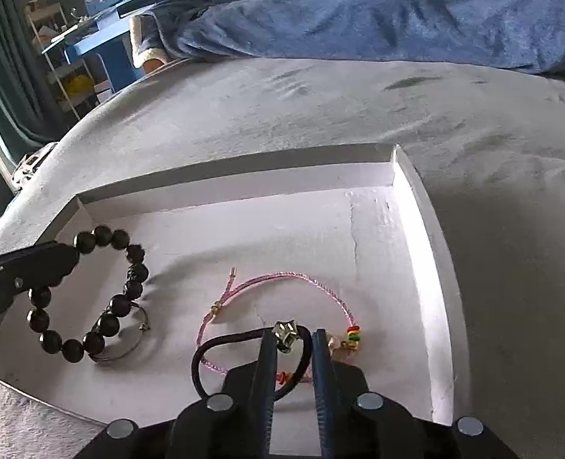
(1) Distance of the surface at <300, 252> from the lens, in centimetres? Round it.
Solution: Approx. 19 cm.
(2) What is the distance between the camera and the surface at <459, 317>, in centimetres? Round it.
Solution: Approx. 11 cm.
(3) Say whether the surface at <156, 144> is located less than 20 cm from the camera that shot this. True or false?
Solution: False.
